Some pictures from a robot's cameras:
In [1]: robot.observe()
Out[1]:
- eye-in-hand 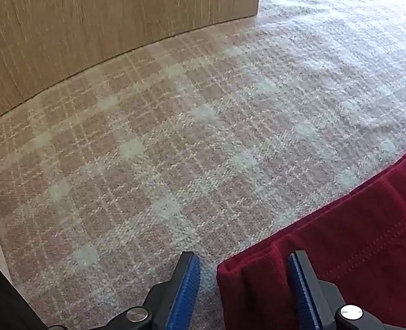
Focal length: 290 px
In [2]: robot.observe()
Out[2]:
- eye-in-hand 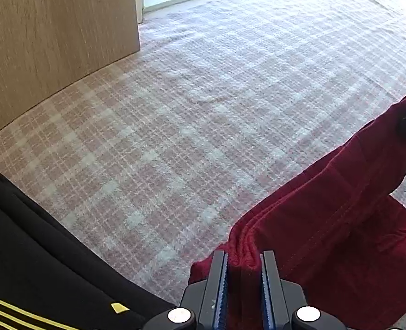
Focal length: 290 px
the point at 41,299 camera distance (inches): 5.6
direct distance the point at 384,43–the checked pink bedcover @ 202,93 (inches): 18.5
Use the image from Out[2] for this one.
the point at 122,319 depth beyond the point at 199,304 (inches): 2.7
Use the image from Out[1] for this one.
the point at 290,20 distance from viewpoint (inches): 9.0
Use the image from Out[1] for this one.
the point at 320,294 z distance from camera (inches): 3.1
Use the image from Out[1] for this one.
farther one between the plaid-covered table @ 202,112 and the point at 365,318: plaid-covered table @ 202,112
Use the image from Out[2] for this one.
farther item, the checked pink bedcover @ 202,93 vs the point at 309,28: point at 309,28
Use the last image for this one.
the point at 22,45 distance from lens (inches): 10.1
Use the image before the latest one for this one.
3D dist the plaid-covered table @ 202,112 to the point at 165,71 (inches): 1.8
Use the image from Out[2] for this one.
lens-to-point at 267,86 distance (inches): 13.4
